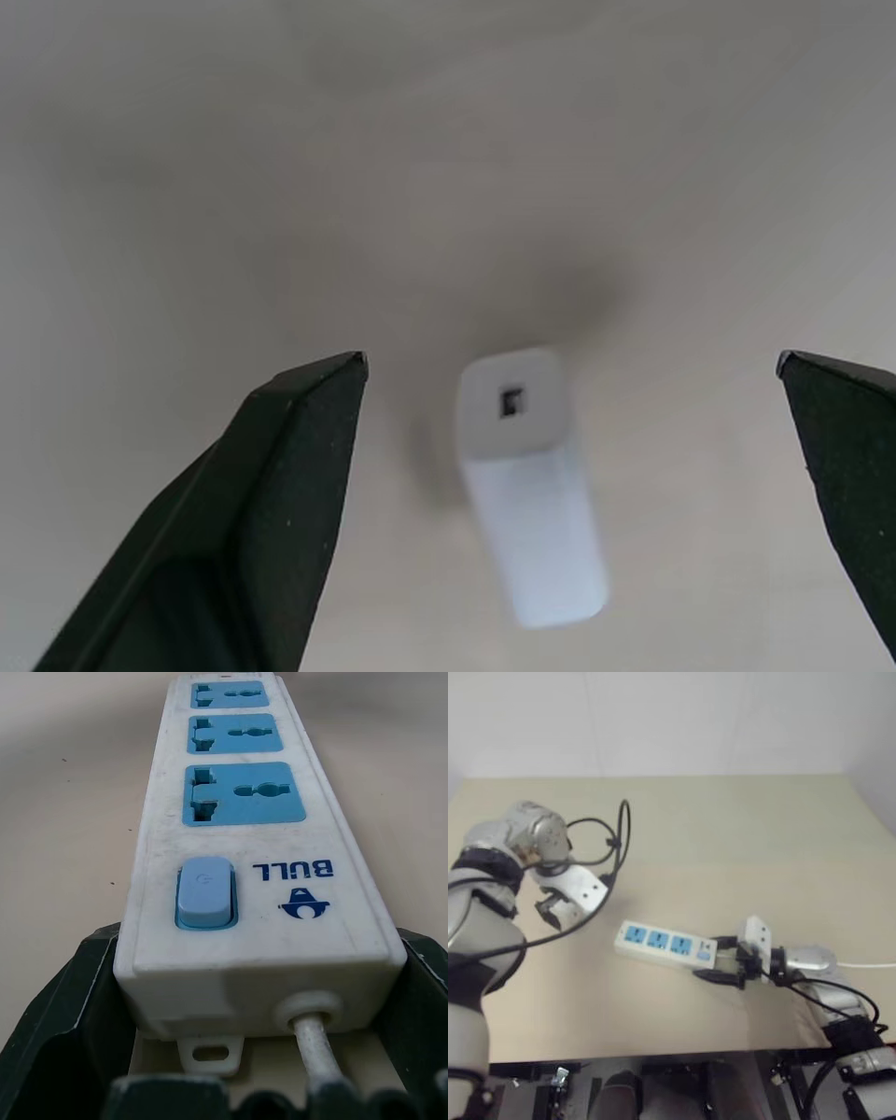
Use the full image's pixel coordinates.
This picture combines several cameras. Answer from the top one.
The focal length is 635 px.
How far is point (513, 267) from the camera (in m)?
0.13
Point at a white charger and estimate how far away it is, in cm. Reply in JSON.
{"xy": [529, 489], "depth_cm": 11.7}
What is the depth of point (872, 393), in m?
0.08
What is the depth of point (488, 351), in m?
0.14
